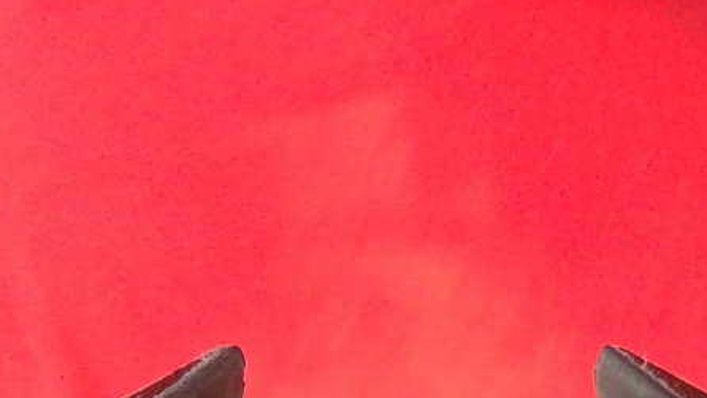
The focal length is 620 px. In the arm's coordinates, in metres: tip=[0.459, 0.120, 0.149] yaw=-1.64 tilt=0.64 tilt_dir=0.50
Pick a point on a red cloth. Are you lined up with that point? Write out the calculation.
Red cloth: pixel (420, 148)
Spot straight below the gripper: (539, 224)
Gap right in the picture ≈ -0.055 m
Gap up in the picture ≈ 0.030 m
Picture right, in the arm's axes = (cos(yaw), sin(yaw)) = (cos(-1.64), sin(-1.64)) = (-0.069, -0.998)
Picture up, in the arm's axes = (-sin(yaw), cos(yaw)) = (0.998, -0.069)
Move = gap right * picture right + gap up * picture up = -0.055 * (-0.069, -0.998) + 0.030 * (0.998, -0.069) = (0.034, 0.053) m
Goal = tip + move = (0.459, 0.120) + (0.034, 0.053) = (0.493, 0.173) m
Length of the move = sqrt(0.034^2 + 0.053^2) = 0.063 m
Lined up (within 0.02 m)? 0.063 >= 0.02, so no
